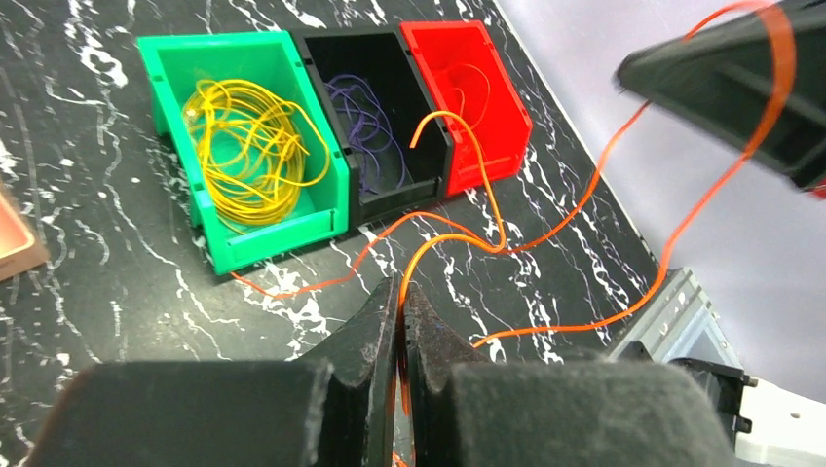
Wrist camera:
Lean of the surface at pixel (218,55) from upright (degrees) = 10
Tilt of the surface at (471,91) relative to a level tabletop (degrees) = 85
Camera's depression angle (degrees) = 57
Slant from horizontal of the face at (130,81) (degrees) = 0
